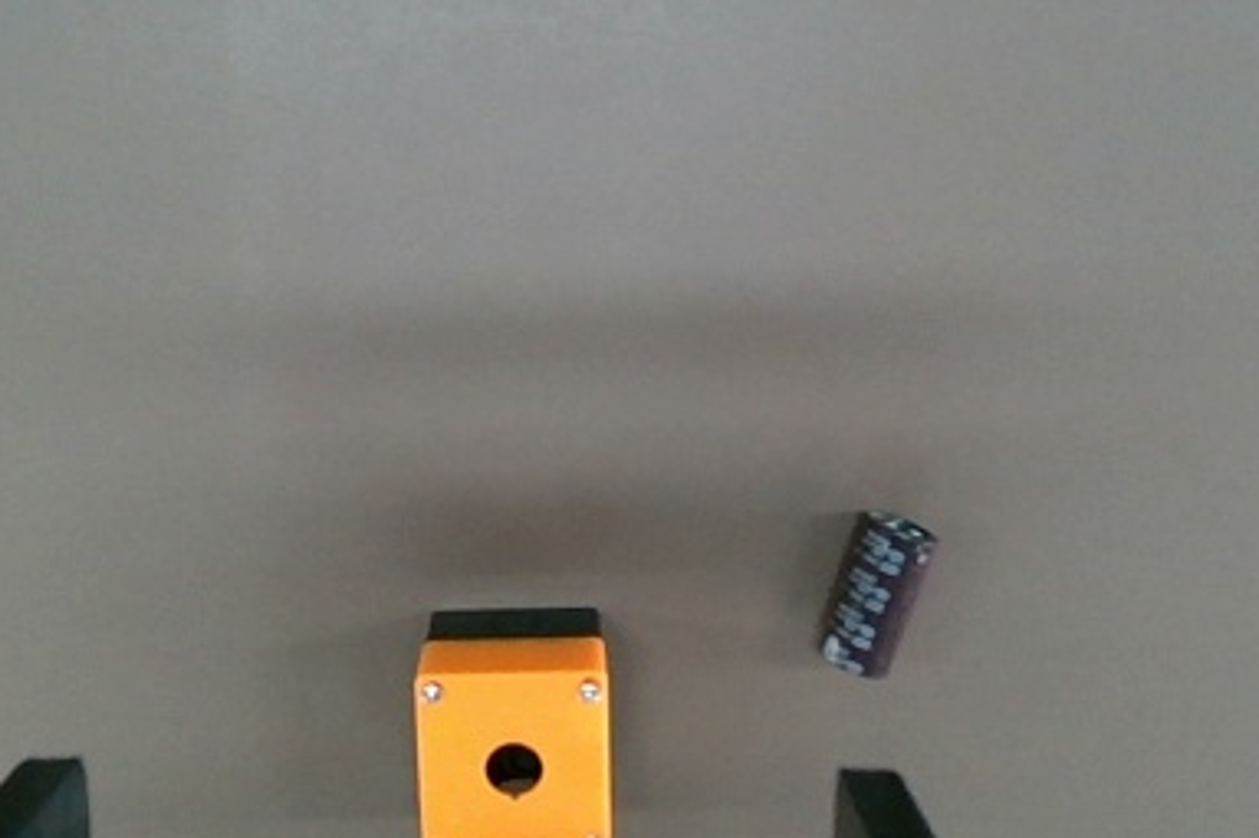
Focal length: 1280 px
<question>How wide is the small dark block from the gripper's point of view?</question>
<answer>1.3 inches</answer>
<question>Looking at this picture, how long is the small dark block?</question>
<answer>2.6 inches</answer>
